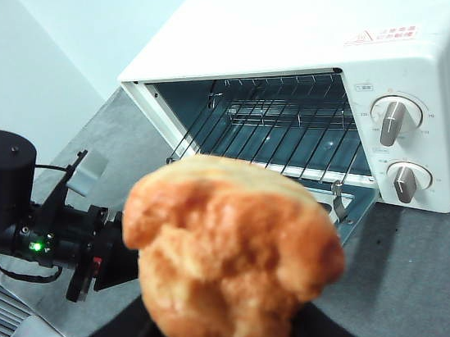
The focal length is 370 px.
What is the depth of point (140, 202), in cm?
8.2
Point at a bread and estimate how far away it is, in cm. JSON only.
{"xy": [229, 264], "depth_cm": 7.5}
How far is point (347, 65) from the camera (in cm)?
26.8
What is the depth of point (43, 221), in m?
0.353
